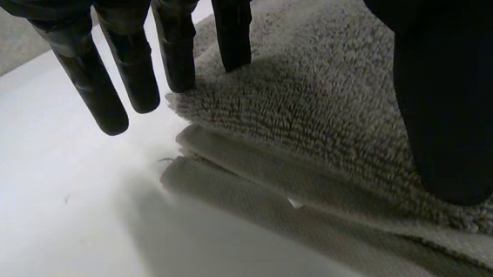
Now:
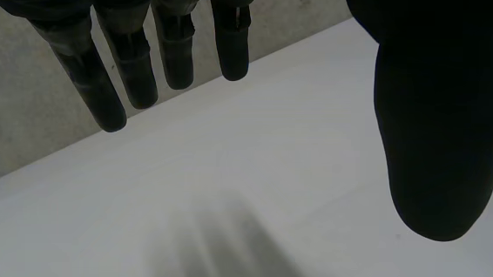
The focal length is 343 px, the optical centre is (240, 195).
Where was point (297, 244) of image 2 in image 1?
[116, 212]
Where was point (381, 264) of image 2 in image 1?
[200, 222]
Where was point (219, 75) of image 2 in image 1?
hidden
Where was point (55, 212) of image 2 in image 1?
out of view
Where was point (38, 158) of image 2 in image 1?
out of view
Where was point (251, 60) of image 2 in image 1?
hidden
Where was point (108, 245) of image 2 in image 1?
out of view
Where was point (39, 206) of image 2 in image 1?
out of view
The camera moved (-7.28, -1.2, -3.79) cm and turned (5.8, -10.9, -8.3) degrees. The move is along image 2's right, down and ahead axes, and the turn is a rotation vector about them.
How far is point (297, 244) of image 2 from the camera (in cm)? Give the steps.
Same point in image 1: (116, 212)
Lens distortion: small
With the camera's turn undone = (116, 212) rotated by (-5.8, 10.9, 8.3) degrees = (181, 233)
Shift in x = 181 - 297 = -116 px
Pixels from centre = 181 - 240 = -59 px
Depth = (focal length * move right - pixels from centre * move ahead) / shift = (343 * (-7.28) - (-59) * (-3.79)) / (-116) = (-2497.04 - 223.61) / (-116) = -2720.65 / (-116) = 23.5 cm
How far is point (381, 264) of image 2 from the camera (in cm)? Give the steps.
Same point in image 1: (200, 222)
Lens distortion: small
With the camera's turn undone = (200, 222) rotated by (-5.8, 10.9, 8.3) degrees = (259, 256)
Shift in x = 259 - 381 = -122 px
Pixels from centre = 259 - 240 = 19 px
Depth = (focal length * move right - pixels from centre * move ahead) / shift = (343 * (-7.28) - 19 * (-3.79)) / (-122) = (-2497.04 - (-72.01)) / (-122) = -2425.03 / (-122) = 19.9 cm
